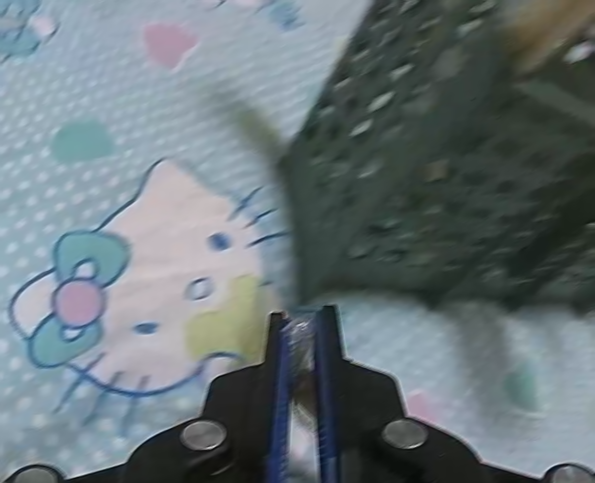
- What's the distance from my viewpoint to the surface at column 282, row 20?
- about 28.2 cm
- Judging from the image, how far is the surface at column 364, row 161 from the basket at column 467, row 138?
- about 4.0 cm
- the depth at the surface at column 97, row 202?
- about 17.1 cm
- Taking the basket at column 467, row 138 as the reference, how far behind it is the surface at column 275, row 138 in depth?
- about 9.4 cm
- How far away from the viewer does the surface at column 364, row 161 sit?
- about 16.5 cm
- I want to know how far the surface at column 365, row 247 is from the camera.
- about 17.5 cm
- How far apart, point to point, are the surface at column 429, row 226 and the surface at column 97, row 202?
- about 10.9 cm
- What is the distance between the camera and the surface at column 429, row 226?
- about 16.9 cm
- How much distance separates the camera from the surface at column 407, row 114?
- about 14.7 cm
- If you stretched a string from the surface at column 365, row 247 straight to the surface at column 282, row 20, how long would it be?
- about 16.8 cm
